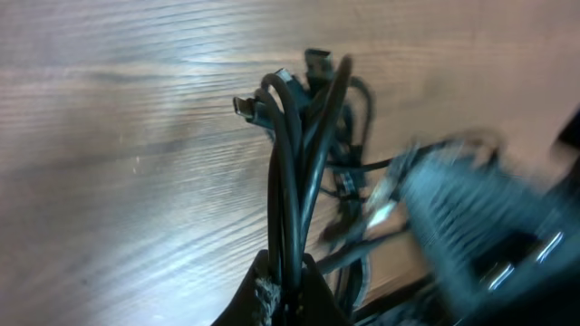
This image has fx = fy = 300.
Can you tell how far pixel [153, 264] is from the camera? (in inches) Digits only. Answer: 11.7
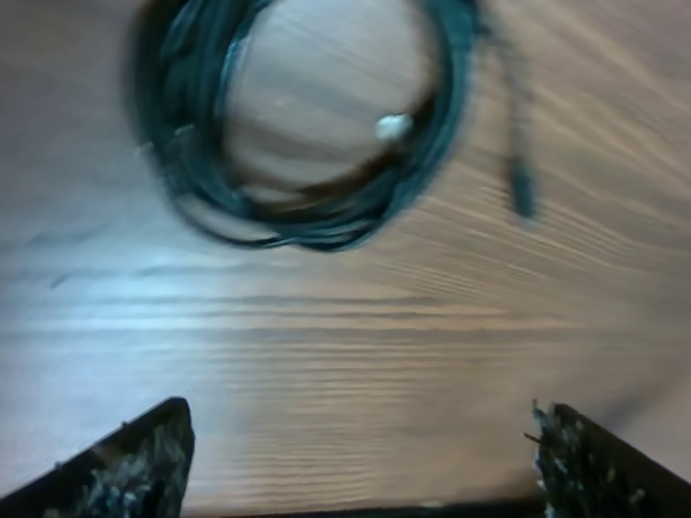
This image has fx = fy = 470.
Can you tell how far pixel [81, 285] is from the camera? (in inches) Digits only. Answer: 8.5
